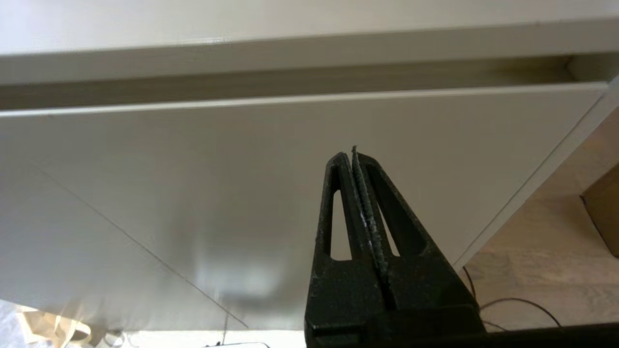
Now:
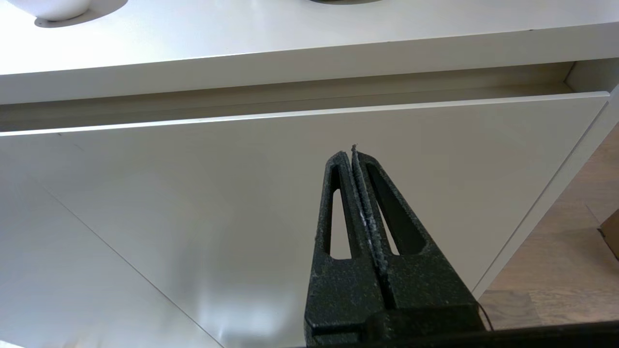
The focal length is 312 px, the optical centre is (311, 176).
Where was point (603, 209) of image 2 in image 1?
[587, 176]
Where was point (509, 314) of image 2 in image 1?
[489, 274]
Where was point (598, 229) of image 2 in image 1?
[581, 196]
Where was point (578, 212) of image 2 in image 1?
[563, 179]
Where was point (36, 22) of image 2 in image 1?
out of view
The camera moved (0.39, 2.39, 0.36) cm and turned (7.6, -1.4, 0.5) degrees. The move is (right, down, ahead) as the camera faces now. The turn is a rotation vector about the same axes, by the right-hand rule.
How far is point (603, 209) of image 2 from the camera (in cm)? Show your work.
Match in image 1: (587, 176)
Lens distortion: small
With the camera's turn undone = (587, 176) rotated by (-7.6, 1.4, -0.5) degrees = (603, 216)
Shift in y = 216 - 209 = 7 px, too small to triangulate
Estimated depth ≈ 118.2 cm
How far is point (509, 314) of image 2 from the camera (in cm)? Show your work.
Match in image 1: (489, 274)
Lens distortion: small
With the camera's turn undone = (489, 274) rotated by (-7.6, 1.4, -0.5) degrees = (510, 322)
Shift in y = 322 - 314 = 8 px, too small to triangulate
Estimated depth ≈ 97.7 cm
